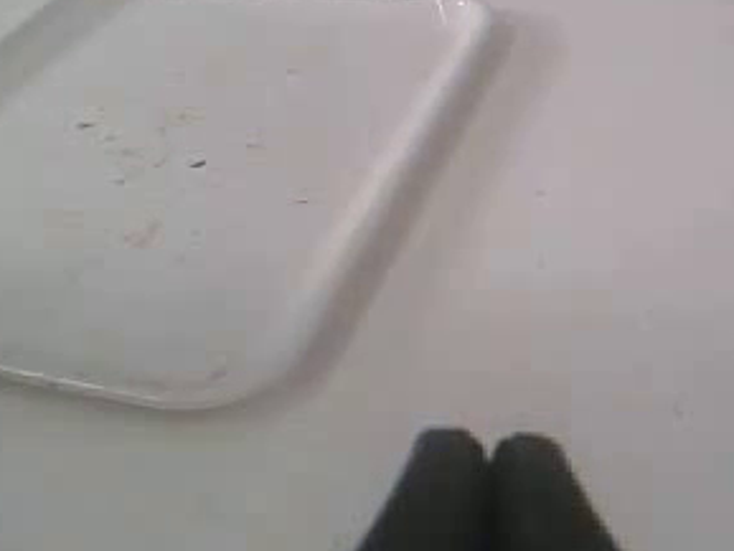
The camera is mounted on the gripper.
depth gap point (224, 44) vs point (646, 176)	0.097 metres.
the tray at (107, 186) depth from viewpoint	0.454 metres.
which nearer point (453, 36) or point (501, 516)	Point (501, 516).
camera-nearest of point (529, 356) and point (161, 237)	Point (529, 356).
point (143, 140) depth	0.477 metres.
